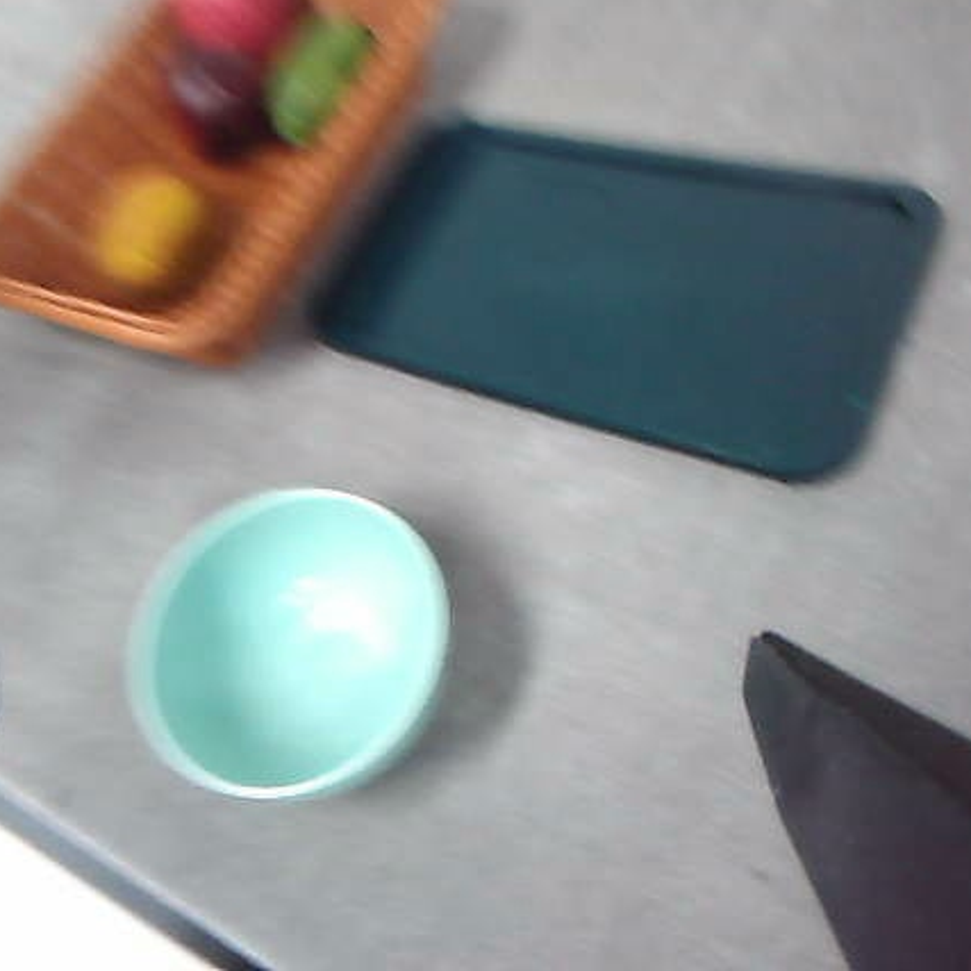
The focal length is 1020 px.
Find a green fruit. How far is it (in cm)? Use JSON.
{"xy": [312, 73], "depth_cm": 55.1}
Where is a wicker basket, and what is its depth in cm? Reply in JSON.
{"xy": [19, 260], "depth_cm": 57.7}
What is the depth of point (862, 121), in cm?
50.5
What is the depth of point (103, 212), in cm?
61.3
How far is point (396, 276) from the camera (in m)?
0.534
